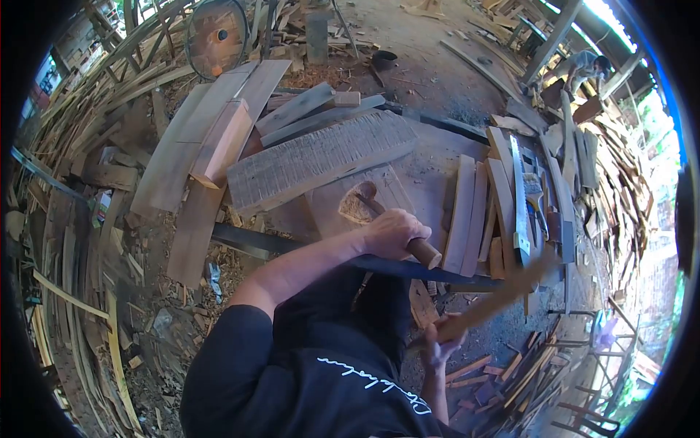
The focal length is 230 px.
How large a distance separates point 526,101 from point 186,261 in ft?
10.064

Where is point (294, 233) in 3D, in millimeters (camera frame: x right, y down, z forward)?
(-130, 32, 513)

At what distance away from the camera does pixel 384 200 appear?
0.519 metres

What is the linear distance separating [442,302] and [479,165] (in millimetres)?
837

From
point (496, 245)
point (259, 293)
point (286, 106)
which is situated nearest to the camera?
point (259, 293)

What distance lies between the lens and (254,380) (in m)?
0.158

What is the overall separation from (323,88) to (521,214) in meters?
0.656

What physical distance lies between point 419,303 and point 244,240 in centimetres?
89.5

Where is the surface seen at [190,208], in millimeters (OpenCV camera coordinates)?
(-430, -31, 493)

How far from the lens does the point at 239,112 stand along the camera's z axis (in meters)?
0.474

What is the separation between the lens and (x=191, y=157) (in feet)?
1.539

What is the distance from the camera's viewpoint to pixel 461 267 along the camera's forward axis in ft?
1.582

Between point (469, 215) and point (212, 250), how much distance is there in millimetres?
1267

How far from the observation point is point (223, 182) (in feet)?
1.629

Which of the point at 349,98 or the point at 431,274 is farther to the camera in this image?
the point at 349,98

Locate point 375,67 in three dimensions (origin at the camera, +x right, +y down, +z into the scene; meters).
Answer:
(0.205, -1.247, 1.533)

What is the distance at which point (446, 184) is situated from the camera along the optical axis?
0.550m

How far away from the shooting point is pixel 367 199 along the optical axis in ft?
1.688

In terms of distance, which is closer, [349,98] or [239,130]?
[239,130]

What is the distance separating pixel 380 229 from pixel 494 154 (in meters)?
0.494

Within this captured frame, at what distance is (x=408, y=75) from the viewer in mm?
1573

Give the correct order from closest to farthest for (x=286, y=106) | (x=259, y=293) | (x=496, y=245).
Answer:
(x=259, y=293) → (x=496, y=245) → (x=286, y=106)

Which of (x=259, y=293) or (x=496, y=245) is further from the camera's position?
(x=496, y=245)
